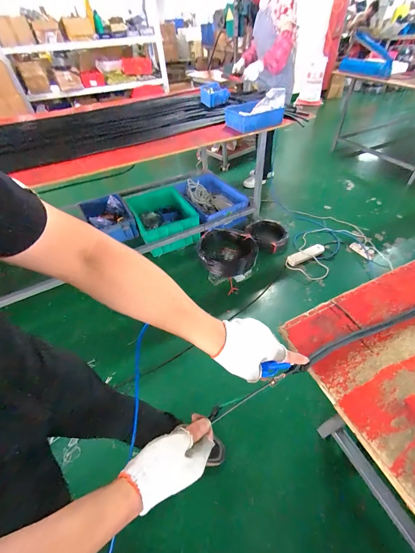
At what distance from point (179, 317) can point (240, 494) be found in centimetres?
96.8

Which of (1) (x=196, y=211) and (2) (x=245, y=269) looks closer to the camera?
(2) (x=245, y=269)

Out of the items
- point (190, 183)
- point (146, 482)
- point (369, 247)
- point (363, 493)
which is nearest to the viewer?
point (146, 482)

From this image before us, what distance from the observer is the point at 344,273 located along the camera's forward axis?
154.5 centimetres

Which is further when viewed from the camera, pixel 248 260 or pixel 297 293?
pixel 248 260

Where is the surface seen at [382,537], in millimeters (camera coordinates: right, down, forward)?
(544, 812, 685)

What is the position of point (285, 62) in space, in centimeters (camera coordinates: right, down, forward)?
(52.8, -143.1, 168.0)

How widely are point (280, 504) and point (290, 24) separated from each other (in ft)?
8.396

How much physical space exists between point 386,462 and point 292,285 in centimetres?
127.2

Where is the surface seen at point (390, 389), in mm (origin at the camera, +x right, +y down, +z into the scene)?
(320, 198, 398)

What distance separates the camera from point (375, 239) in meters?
1.730

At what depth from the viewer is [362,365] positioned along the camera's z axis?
432 mm

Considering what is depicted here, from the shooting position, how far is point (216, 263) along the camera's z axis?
1.622m

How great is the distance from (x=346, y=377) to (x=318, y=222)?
1787 millimetres

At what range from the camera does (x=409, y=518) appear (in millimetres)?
679

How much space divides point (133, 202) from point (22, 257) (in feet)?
6.417

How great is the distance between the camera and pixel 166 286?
38.2 cm

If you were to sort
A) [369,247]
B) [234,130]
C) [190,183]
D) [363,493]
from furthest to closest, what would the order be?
[190,183]
[369,247]
[234,130]
[363,493]

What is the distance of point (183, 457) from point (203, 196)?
2083mm

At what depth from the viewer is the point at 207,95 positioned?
1564mm

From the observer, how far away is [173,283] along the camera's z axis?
0.393 metres

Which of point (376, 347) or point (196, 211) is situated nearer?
point (376, 347)

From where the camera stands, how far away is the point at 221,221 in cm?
186.6
